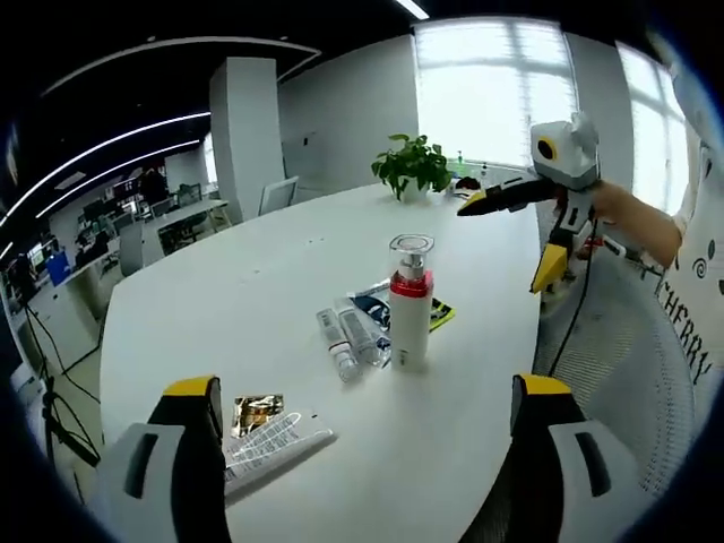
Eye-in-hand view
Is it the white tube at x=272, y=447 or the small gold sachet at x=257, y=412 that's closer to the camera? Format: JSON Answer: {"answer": "white tube"}
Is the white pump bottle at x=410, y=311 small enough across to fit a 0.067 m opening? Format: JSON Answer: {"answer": true}
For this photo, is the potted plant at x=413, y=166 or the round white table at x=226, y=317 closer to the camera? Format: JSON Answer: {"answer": "round white table"}
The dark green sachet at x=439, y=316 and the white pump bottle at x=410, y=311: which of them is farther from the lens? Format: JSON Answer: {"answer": "dark green sachet"}
